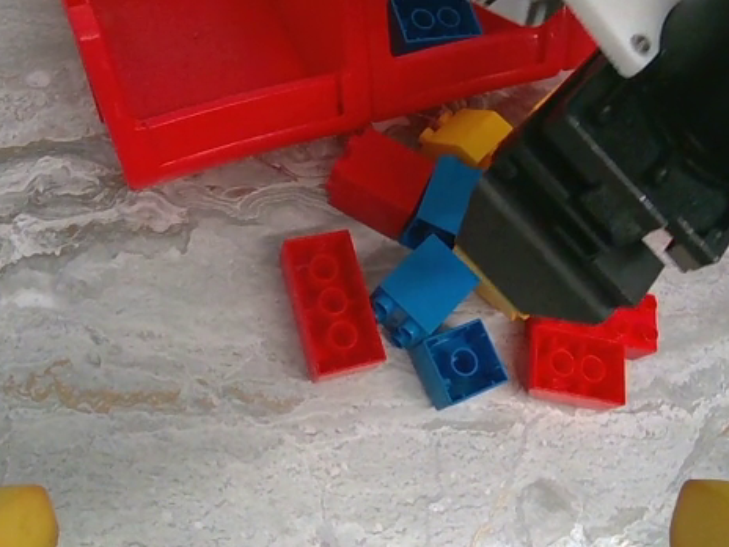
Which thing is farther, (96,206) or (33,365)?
(96,206)

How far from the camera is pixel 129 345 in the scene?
270mm

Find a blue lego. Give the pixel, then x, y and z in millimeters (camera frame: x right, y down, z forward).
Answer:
(431, 18), at (37, -140, 341)

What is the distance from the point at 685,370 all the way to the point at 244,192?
0.828 feet

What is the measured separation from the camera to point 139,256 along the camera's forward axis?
28.5cm

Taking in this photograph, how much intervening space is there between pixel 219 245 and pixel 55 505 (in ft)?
0.43

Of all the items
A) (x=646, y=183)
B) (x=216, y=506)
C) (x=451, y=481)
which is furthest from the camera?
(x=451, y=481)

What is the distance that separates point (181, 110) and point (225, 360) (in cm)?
11.2

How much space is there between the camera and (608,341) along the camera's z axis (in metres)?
0.30

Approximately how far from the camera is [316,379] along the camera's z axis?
0.27 m

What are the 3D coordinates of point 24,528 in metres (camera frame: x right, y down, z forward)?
(-0.048, 0.036, 0.084)

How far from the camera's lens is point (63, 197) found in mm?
286

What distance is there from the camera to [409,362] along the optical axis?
297 millimetres

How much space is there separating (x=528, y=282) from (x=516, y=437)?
119mm

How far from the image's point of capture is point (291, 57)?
336 mm

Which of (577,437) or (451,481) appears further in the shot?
(577,437)

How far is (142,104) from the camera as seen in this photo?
30.9cm

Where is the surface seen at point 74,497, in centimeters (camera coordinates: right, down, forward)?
(-11.8, 9.1, 24.5)
